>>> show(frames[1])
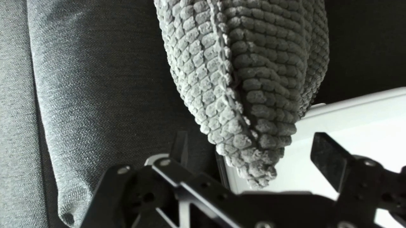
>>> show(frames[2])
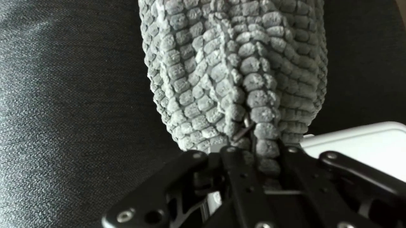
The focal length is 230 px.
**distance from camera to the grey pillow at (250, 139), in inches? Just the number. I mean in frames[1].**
6.3

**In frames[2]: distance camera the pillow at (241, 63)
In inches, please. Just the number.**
5.5

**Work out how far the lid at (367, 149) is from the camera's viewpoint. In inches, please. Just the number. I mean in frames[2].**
17.1

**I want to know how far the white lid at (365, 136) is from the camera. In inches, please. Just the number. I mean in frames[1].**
17.6

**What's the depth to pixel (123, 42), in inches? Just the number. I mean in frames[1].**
13.3

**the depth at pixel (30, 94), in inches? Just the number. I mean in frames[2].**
9.5

